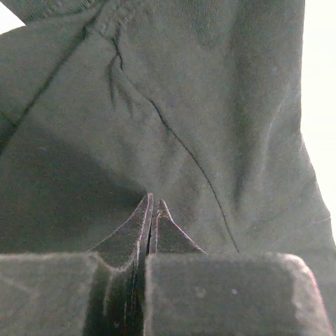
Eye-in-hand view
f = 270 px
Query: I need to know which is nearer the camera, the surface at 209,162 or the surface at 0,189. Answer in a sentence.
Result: Of the two, the surface at 209,162 and the surface at 0,189, the one nearest the camera is the surface at 0,189.
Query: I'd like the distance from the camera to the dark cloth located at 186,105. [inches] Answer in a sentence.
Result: Measured from the camera, the dark cloth located at 186,105 is 5.7 inches away.
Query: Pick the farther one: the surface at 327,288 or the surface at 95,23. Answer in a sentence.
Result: Of the surface at 327,288 and the surface at 95,23, the one farther from the camera is the surface at 327,288.
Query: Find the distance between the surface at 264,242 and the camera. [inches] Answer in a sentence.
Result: The estimated depth of the surface at 264,242 from the camera is 8.5 inches.
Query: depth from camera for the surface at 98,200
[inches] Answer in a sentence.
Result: The surface at 98,200 has a depth from the camera of 5.5 inches.
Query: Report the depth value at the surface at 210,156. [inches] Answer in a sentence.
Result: In this image, the depth of the surface at 210,156 is roughly 6.4 inches.
